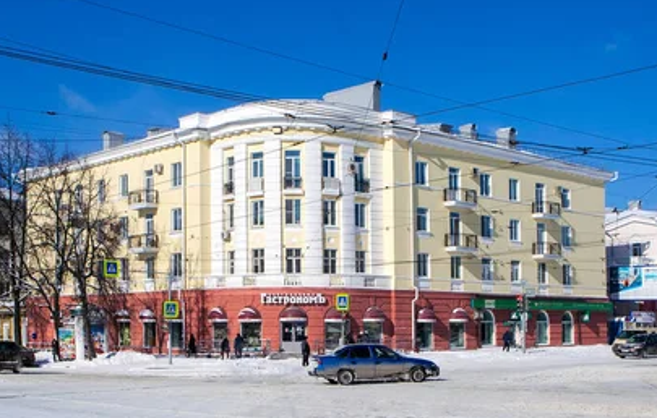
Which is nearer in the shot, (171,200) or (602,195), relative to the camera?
(171,200)

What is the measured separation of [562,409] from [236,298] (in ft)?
103

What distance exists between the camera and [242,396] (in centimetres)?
2498

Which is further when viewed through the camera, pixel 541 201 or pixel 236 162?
pixel 541 201

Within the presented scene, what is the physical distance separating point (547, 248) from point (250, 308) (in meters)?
22.5

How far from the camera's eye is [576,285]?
209 feet

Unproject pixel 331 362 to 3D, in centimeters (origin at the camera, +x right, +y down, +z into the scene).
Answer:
(10, 513, 3016)

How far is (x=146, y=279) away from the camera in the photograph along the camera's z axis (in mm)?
55724

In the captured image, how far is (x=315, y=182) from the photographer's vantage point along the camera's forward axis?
163ft

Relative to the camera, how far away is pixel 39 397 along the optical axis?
80.7 feet

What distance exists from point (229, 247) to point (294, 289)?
4.86 meters

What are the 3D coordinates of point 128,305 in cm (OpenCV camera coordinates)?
(-1258, 608, 5642)

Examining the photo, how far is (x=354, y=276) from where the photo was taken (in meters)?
50.6

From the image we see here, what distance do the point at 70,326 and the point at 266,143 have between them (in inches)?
750

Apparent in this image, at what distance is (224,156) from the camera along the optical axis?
51.7 metres

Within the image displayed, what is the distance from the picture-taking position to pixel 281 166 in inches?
1954

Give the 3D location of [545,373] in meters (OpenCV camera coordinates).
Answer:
(8.53, 6.47, 35.71)

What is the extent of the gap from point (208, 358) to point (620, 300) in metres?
36.5

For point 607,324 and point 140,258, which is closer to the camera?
point 140,258

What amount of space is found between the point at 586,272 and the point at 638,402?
4422cm

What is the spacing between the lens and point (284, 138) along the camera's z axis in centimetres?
4975
